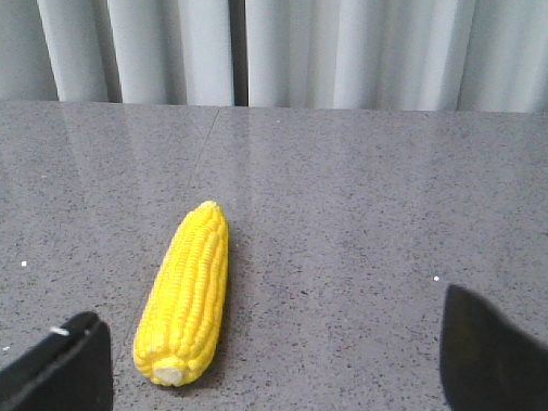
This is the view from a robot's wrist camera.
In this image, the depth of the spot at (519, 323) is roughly 39 centimeters.
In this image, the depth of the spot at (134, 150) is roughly 62 centimeters.
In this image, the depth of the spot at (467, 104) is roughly 72 centimeters.
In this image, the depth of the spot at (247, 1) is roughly 66 centimeters.
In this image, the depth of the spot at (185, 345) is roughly 32 centimeters.
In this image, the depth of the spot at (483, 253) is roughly 46 centimeters.
